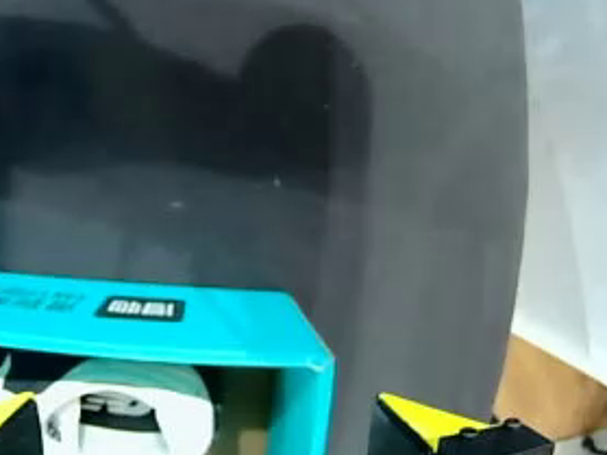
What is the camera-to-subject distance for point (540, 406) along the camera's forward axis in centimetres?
135.9

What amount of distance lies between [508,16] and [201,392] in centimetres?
43.6

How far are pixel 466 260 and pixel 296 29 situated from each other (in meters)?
0.250

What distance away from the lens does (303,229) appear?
37.2 cm

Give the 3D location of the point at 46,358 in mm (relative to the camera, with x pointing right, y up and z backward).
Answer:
(-171, -91, -269)

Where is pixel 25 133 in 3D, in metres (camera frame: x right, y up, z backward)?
(-0.221, 0.078, -0.317)

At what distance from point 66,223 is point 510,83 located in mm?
420

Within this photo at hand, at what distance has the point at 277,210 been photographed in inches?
14.40

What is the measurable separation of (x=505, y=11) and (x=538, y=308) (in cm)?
84.4

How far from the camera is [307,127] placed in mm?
365

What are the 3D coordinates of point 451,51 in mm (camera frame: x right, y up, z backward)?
(141, 157, -385)

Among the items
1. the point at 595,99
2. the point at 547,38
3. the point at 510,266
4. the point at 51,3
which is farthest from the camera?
the point at 547,38

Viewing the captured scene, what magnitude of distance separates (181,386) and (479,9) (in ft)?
1.363

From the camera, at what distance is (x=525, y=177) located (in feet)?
1.356

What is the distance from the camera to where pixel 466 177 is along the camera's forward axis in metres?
0.399

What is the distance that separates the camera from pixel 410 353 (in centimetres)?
40.5

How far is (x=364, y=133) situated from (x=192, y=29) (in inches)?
6.42

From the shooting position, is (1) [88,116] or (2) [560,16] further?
(2) [560,16]

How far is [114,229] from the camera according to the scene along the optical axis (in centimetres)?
34.0

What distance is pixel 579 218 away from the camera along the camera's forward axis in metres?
0.893

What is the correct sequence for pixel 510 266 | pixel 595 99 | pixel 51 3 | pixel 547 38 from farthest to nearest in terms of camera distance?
1. pixel 547 38
2. pixel 595 99
3. pixel 510 266
4. pixel 51 3

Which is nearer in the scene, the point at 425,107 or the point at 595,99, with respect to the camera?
the point at 425,107

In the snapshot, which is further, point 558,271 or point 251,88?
point 558,271
